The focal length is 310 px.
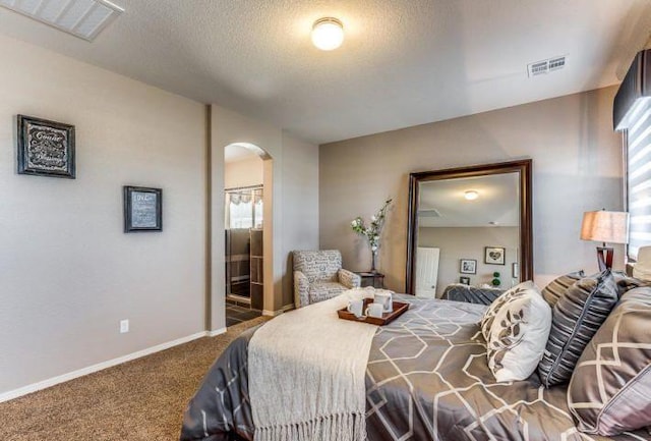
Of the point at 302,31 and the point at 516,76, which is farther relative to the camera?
the point at 516,76

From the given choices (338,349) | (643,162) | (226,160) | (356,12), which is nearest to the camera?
(338,349)

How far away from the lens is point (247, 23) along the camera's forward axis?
221 cm

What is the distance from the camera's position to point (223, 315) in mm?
3781

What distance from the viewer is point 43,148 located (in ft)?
8.16

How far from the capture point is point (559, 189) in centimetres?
345

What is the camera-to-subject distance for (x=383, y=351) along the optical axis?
5.16 feet

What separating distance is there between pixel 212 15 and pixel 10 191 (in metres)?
2.01

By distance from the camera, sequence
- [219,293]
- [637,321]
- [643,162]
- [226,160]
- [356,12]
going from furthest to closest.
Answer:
1. [226,160]
2. [219,293]
3. [643,162]
4. [356,12]
5. [637,321]

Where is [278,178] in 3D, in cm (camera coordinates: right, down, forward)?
(-69, -61, 456)

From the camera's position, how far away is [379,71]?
9.48 feet

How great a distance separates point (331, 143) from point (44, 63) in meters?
3.59

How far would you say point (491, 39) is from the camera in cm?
239

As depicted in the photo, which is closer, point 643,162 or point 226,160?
point 643,162

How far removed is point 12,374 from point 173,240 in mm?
1562

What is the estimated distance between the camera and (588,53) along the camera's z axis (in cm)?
259

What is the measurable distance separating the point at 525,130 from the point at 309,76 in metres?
2.58

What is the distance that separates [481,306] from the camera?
2.49 metres

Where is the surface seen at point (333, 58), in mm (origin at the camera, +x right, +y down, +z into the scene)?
(65, -1377, 2666)

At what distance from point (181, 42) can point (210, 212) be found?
5.94 feet

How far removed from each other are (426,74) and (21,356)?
13.5 ft

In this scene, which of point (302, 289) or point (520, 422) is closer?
point (520, 422)

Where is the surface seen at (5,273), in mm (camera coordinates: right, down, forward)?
(-2389, 395, 2338)
